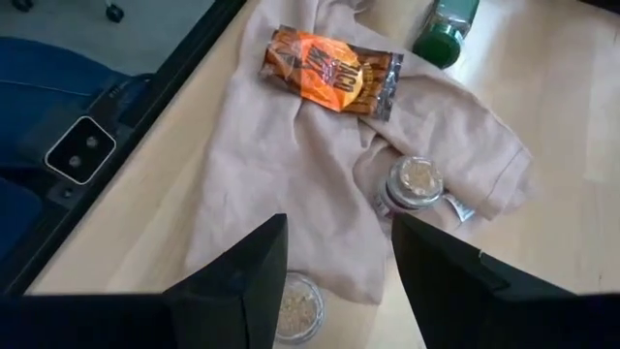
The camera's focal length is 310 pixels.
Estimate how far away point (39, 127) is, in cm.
20.9
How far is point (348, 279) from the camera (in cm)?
22.0
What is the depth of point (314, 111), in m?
0.275
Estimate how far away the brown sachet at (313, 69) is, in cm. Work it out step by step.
Physical size ≈ 12.1 cm
Edge pixels: (264, 57), (394, 89)
Apparent size = √((394 - 264)² + (89 - 57)²) = 134 px
Distance = focal length × physical size / apparent size = 310 × 12.1 / 134 = 28.0 cm
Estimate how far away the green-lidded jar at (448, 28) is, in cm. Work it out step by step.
Physical size ≈ 3.8 cm
Edge pixels: (429, 18), (464, 36)
Apparent size = √((464 - 429)² + (36 - 18)²) = 39 px
Distance = focal length × physical size / apparent size = 310 × 3.8 / 39 = 30.2 cm
